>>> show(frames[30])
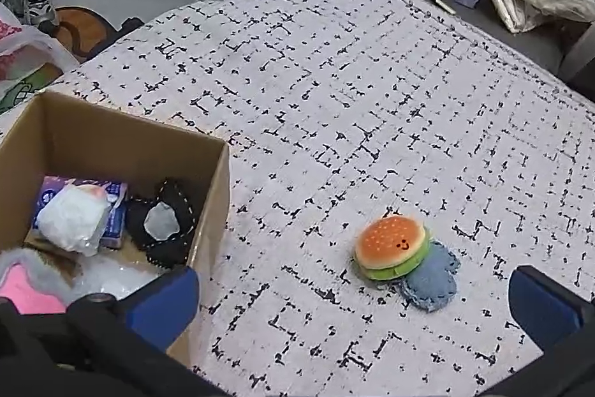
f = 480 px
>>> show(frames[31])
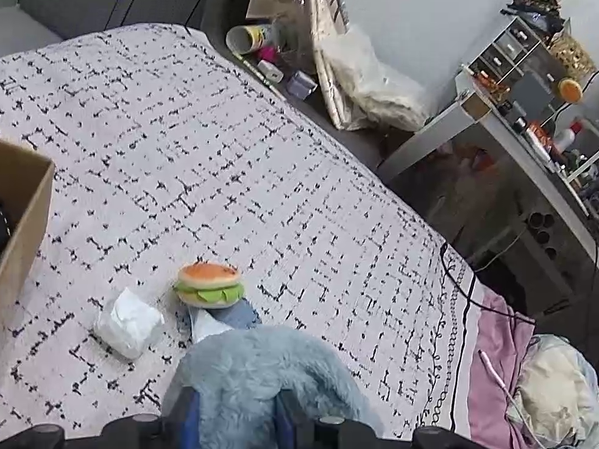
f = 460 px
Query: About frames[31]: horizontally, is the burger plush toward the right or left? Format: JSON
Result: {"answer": "left"}
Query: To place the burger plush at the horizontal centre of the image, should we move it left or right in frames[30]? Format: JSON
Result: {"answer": "left"}
